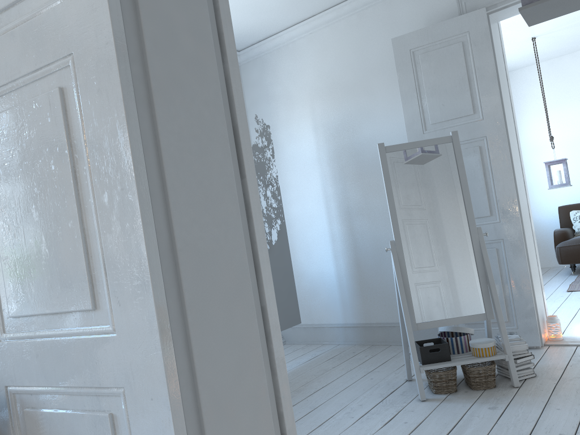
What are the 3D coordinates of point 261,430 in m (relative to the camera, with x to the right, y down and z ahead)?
(-0.07, 0.48, 1.19)

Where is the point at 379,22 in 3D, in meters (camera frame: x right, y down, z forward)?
(0.71, -1.62, 3.98)

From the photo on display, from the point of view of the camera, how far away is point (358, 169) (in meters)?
4.21

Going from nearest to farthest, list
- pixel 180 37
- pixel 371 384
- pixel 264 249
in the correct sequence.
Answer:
pixel 180 37 < pixel 264 249 < pixel 371 384

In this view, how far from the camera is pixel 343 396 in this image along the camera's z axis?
308cm

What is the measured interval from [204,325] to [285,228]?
3.18 meters

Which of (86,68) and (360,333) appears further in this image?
(360,333)

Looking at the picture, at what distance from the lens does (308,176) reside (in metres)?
4.52

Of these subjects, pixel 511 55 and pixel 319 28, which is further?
pixel 511 55

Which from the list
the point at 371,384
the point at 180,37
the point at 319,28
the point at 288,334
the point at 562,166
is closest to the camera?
the point at 180,37

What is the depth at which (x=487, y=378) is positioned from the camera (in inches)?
117

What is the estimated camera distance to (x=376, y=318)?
4.22 m

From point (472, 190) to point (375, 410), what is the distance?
169cm

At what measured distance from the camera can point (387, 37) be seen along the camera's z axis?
3956 mm

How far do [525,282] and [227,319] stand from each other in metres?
2.85

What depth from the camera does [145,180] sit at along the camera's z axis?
1027mm

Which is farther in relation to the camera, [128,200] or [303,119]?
[303,119]

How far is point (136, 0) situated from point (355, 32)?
3348 millimetres

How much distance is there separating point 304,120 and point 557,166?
311cm

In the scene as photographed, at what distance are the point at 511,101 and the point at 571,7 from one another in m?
1.89

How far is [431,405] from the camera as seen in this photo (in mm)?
2713

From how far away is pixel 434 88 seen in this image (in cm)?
360

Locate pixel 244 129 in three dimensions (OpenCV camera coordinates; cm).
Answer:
(-12, -25, 129)
